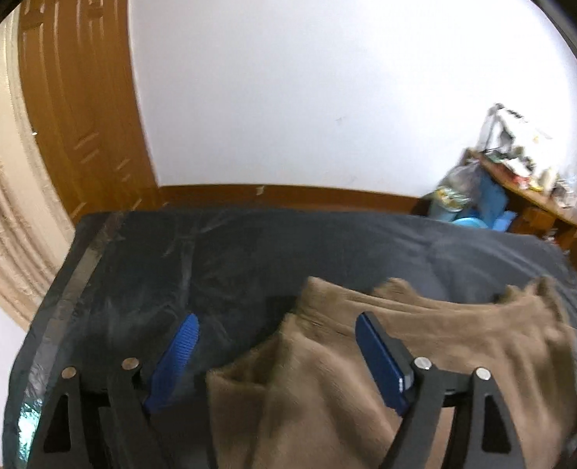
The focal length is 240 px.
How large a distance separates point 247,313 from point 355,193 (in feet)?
5.067

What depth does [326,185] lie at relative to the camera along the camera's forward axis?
1.596 m

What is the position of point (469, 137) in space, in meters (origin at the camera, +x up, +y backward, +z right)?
(0.720, -1.266, 1.313)

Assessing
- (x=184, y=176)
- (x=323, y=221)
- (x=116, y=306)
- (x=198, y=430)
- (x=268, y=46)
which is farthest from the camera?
(x=184, y=176)

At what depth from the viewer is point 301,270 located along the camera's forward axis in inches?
10.46

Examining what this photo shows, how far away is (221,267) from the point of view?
0.866 ft

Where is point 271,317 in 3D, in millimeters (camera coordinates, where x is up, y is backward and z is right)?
(-80, -221, -16)

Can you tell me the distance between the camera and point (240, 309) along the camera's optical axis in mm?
226

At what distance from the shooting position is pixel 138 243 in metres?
0.287

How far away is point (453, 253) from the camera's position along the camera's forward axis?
11.62 inches

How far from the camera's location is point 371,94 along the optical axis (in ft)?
3.836

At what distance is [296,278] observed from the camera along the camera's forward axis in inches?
10.13

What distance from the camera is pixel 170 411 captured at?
0.143 metres

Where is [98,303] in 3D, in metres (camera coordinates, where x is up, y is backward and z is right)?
(-0.080, -0.213, -0.228)

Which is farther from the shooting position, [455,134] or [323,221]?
[455,134]

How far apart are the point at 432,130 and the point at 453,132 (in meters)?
0.192

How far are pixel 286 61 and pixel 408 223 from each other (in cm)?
114.6

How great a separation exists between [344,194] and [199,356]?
62.08 inches

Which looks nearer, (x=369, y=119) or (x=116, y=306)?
(x=116, y=306)

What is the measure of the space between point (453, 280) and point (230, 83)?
131.4 centimetres

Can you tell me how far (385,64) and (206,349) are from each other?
58.89 inches

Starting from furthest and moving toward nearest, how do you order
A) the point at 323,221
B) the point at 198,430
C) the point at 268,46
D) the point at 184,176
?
1. the point at 184,176
2. the point at 268,46
3. the point at 323,221
4. the point at 198,430

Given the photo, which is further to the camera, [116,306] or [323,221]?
[323,221]
